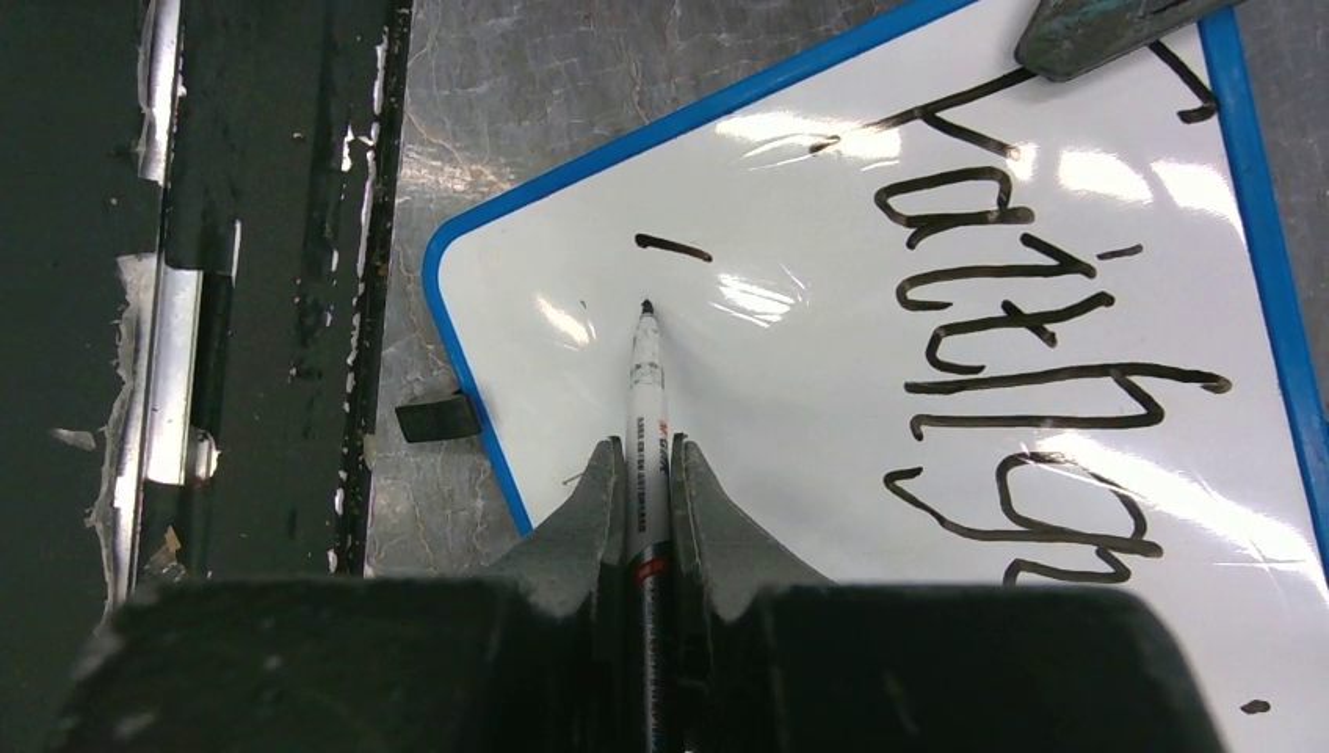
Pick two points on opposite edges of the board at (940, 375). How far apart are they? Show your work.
Real size ≈ 21.8 cm
Edges: (459, 375), (1312, 375)
Size in pixels = 1312 − 459 = 853 px
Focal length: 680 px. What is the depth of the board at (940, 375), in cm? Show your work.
Depth = focal length × real size ÷ size in pixels = 680 × 21.8 ÷ 853 = 17.4 cm
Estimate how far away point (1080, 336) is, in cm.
15.6
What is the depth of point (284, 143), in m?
0.22
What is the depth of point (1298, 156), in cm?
37.8
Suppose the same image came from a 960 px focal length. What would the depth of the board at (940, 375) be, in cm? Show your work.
Depth = focal length × real size ÷ size in pixels = 960 × 21.8 ÷ 853 = 24.5 cm
